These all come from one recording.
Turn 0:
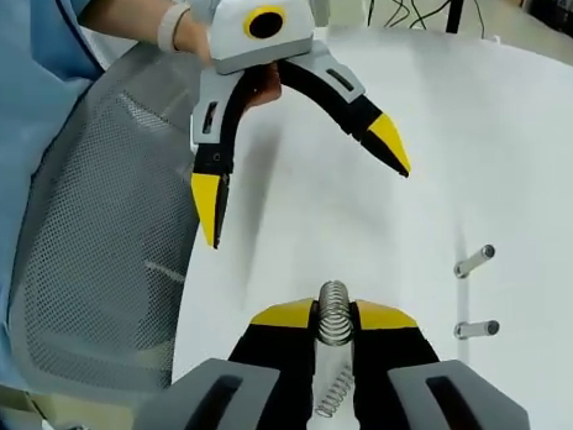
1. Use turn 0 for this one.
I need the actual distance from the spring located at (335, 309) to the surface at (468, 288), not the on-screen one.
It's about 0.164 m.
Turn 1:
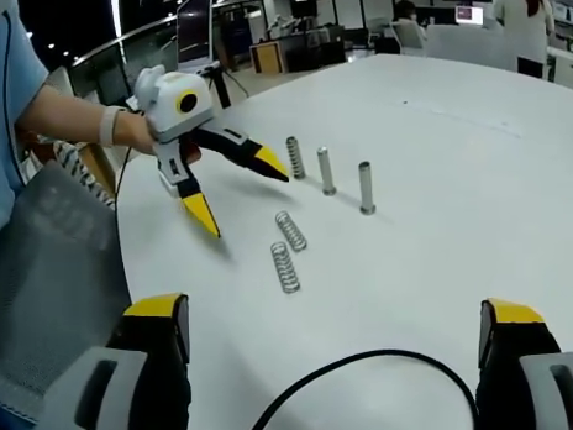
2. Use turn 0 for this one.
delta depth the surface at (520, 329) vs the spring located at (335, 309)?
Around 0.044 m, I think.
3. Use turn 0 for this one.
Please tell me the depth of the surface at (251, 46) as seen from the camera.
I'd say 0.149 m.
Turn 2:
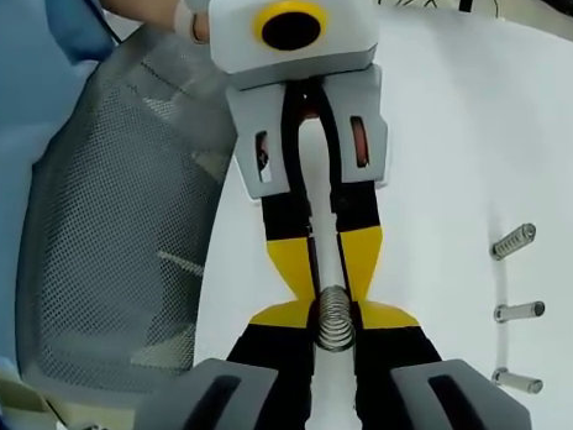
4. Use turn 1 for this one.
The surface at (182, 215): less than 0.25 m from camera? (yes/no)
no
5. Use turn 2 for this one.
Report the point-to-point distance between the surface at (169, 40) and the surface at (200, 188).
Just about 0.189 m.
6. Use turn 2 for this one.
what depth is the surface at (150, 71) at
That's 0.238 m.
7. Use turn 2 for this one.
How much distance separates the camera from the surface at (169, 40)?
I'd say 0.245 m.
